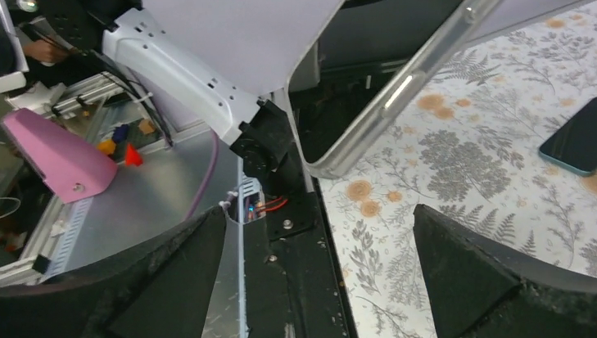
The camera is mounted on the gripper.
Could you tell me how far apart the spot at (86,326) and the spot at (325,327) really are, in mm? Roughly is fine. Just the number.
382
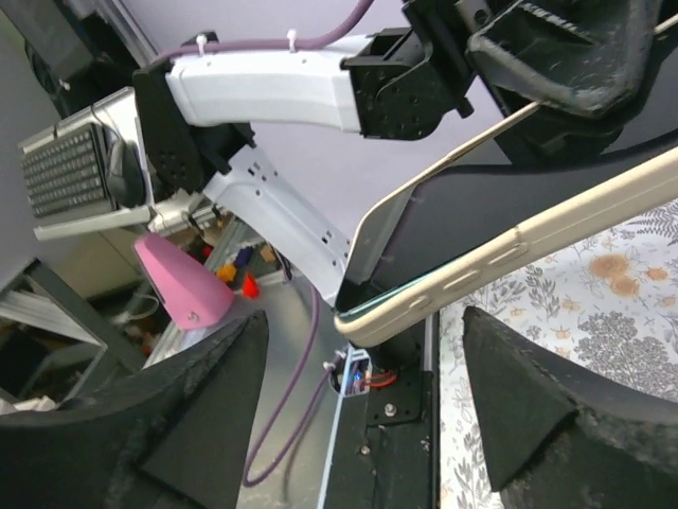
Could you tell me how far apart the spot at (573,303) and the spot at (296,457) really are, in mm? Roughly is fine. Just the number.
390
